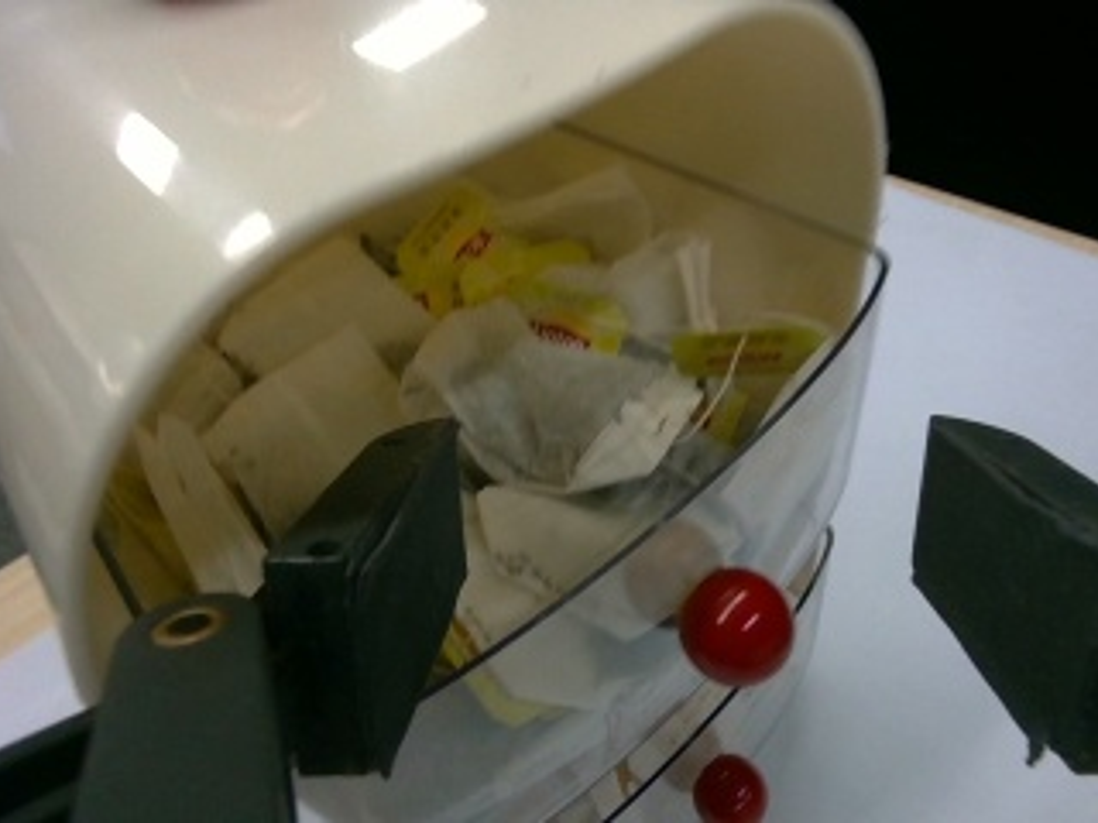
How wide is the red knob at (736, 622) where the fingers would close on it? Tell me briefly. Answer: Maybe 1.6cm.
